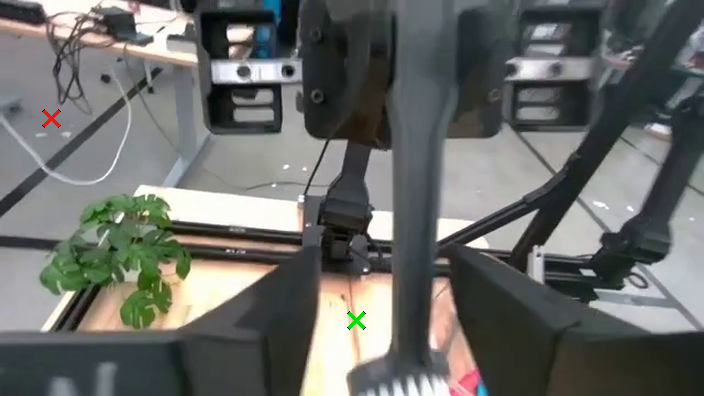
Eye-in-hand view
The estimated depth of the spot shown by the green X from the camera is 586 mm.
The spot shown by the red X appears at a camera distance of 2336 mm.
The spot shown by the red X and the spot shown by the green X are 2775 mm apart.
